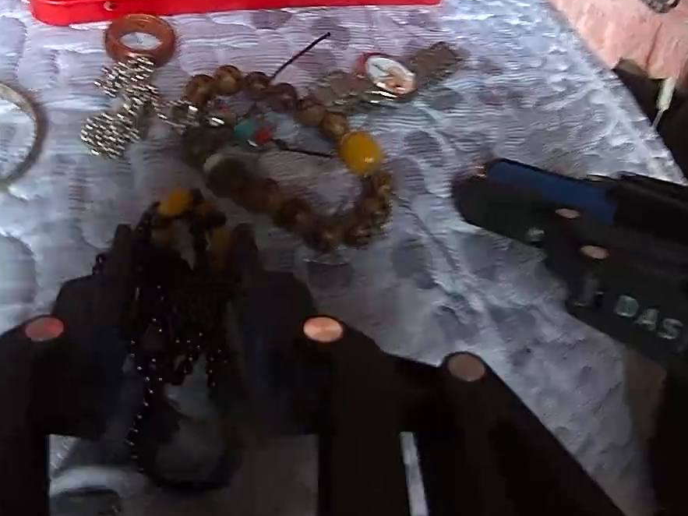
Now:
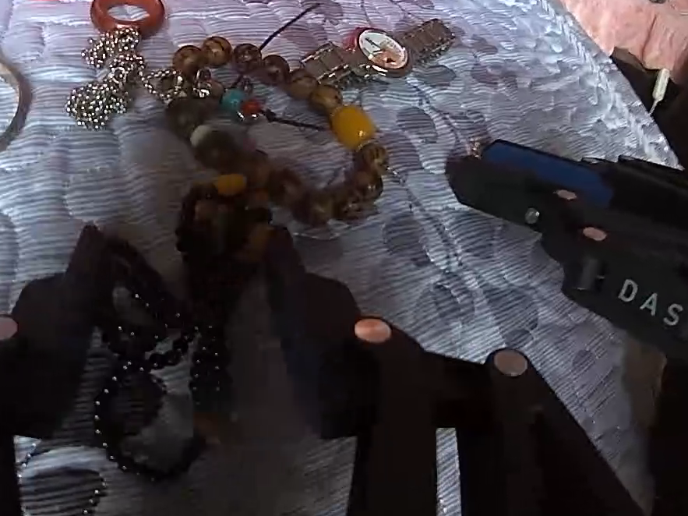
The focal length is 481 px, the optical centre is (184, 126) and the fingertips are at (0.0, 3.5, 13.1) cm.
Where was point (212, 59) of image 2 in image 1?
[224, 88]
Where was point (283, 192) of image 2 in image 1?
[294, 220]
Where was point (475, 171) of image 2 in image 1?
[480, 191]
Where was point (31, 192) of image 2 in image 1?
[49, 221]
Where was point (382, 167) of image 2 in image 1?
[389, 193]
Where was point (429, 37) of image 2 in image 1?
[436, 60]
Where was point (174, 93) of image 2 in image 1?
[188, 123]
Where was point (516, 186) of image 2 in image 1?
[520, 206]
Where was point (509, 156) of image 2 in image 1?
[513, 175]
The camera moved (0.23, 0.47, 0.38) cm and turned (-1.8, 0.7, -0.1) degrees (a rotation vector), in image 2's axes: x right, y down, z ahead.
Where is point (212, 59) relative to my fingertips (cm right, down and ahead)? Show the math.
Match in image 1: (224, 88)
Lens distortion: small
Without the rotation = (224, 88) rotated by (1.8, -0.7, 0.1) degrees = (218, 73)
Parallax in y = 73 − 59 = 14 px
Pixels from centre = 73 − 126 = -53 px
Depth = (focal length × move down − pixels from centre × move ahead) ÷ parallax = (481 × 0.47 − (-53) × 0.38) ÷ 14 = (226.07 − (-20.14)) ÷ 14 = 246.21 ÷ 14 = 17.6 cm
Right of the camera = (x − centre x) × depth ÷ focal length = (212 − 184) × 17.6 ÷ 481 = 1.0 cm
Down from the camera = (y − centre y) × depth ÷ focal length = (59 − 126) × 17.6 ÷ 481 = -2.5 cm
From the fingertips = (right, down, depth) − fingertips = (1.0, -2.5, 17.6) − (0.0, 3.5, 13.1) = (1.0, -6.0, 4.5) cm
If I closed now, would that point be between the fingertips? no
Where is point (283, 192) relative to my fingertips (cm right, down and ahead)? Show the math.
Match in image 1: (294, 220)
Lens distortion: too large to triangulate
Depth by eye ≈ 14.2 cm
Right of the camera = (x − centre x) × depth ÷ focal length = (283 − 184) × 14.2 ÷ 481 = 2.9 cm
Down from the camera = (y − centre y) × depth ÷ focal length = (192 − 126) × 14.2 ÷ 481 = 1.9 cm
From the fingertips = (right, down, depth) − fingertips = (2.9, 1.9, 14.2) − (0.0, 3.5, 13.1) = (2.9, -1.6, 1.1) cm
If I closed now, would that point be between the fingertips? maybe
